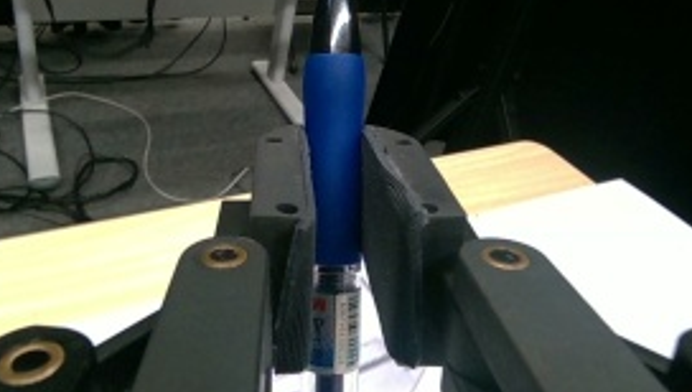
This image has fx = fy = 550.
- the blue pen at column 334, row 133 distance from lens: 11 centimetres
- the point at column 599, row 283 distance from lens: 42 centimetres
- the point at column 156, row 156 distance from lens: 141 centimetres
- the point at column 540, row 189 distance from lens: 53 centimetres
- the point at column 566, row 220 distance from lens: 48 centimetres
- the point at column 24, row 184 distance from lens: 124 centimetres
